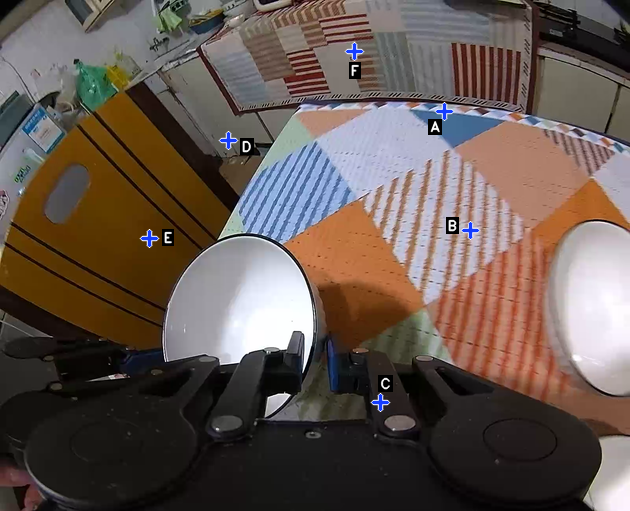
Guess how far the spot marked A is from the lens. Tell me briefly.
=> 29.1 cm.
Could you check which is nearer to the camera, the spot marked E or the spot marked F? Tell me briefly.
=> It looks like the spot marked E is nearer.
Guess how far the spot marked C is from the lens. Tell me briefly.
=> It's about 6.6 cm away.
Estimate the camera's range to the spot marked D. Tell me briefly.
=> The depth is 157.3 cm.
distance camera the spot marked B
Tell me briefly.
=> Maybe 22.2 cm.
